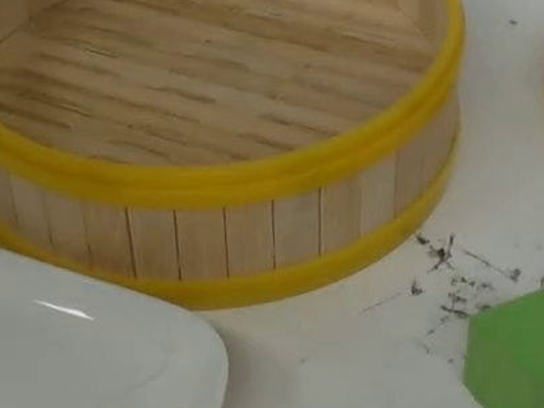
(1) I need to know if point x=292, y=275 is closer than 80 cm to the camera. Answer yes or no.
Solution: Yes
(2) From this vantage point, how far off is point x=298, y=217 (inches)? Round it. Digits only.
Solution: 18
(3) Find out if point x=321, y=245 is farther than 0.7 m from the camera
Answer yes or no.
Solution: No
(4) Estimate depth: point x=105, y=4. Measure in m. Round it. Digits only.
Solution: 0.58
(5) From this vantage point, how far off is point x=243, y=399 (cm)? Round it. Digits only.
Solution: 44
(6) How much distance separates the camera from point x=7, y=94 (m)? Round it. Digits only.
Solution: 0.51
